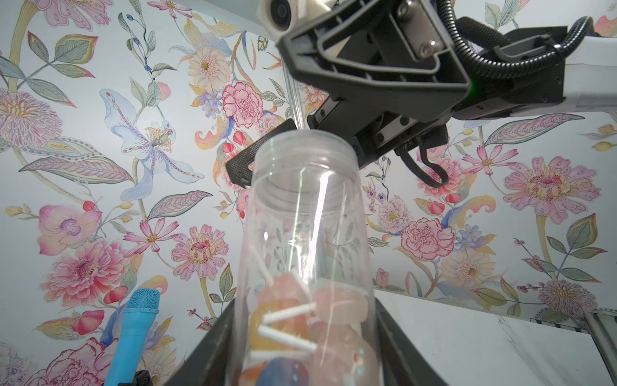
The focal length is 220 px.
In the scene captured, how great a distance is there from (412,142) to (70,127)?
620 millimetres

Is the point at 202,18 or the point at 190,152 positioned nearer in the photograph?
the point at 190,152

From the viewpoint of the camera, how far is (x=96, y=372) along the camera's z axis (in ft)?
1.384

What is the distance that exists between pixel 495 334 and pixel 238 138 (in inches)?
33.16

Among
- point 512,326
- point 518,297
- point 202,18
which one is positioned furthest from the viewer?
point 202,18

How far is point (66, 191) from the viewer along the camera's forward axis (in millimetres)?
418

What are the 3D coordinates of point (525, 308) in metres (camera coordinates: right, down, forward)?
(0.581, 0.298, 0.571)

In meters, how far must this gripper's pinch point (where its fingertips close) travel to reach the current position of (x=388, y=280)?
0.822

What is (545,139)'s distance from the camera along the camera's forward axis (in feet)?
1.640

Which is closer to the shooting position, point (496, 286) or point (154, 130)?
point (154, 130)

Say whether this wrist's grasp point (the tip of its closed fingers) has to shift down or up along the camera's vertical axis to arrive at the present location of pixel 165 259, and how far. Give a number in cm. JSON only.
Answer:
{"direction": "down", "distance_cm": 11.3}

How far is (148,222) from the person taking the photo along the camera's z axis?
0.512 meters

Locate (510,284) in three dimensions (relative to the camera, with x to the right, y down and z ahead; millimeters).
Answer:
(554, 242, 582)

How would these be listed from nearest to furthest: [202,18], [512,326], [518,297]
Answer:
1. [512,326]
2. [518,297]
3. [202,18]

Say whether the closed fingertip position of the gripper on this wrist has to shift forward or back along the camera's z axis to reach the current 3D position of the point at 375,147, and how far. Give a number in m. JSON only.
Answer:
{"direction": "forward", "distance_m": 0.056}

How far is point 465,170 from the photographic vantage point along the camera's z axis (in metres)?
0.605

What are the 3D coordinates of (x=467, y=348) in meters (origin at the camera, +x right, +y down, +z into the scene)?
(0.357, 0.332, 0.477)

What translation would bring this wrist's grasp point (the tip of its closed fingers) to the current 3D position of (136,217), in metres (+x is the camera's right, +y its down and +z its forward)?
(-0.388, 0.013, 0.401)

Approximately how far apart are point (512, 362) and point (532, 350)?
6.1 cm

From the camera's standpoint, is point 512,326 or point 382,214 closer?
point 512,326

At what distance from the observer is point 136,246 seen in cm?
48.9

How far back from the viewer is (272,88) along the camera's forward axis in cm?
86.7

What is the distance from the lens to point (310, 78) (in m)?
0.072

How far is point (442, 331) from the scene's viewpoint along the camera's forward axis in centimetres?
53.3

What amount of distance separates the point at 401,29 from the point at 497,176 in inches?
25.79

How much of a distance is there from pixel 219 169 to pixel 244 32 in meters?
0.495

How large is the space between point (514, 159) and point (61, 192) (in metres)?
1.001
